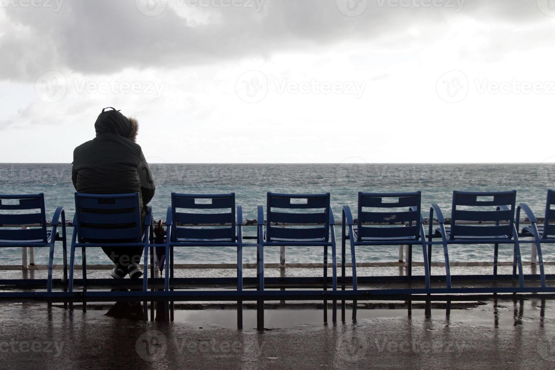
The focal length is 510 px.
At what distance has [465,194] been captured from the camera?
5547 millimetres

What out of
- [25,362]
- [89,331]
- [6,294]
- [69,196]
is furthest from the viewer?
[69,196]

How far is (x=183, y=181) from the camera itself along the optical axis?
6272cm

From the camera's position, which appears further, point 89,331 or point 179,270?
point 179,270

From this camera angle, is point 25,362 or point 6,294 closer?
point 25,362

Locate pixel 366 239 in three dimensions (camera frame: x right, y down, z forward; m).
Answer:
(0.97, 0.59, 5.56)

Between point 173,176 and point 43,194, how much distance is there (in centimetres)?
6748

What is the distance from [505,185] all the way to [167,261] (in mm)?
57305

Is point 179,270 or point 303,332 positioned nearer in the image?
point 303,332

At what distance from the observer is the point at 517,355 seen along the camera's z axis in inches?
147

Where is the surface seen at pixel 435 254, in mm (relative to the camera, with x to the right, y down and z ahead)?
(4296, 1888, 13914)

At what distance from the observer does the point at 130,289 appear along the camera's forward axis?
561cm

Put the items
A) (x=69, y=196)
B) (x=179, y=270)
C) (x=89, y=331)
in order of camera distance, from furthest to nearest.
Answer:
(x=69, y=196), (x=179, y=270), (x=89, y=331)

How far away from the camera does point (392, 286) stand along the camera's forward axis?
5.77 meters

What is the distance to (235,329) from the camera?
4324 mm

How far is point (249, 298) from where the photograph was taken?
17.3 ft

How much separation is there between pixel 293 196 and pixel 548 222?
295 centimetres

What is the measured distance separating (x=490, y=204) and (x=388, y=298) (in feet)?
5.09

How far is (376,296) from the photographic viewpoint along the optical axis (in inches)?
211

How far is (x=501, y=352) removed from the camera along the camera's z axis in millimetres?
3797

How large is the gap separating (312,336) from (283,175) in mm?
69407

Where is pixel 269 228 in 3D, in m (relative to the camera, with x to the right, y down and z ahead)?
(-0.09, 0.48, 5.62)

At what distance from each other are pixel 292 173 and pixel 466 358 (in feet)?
245
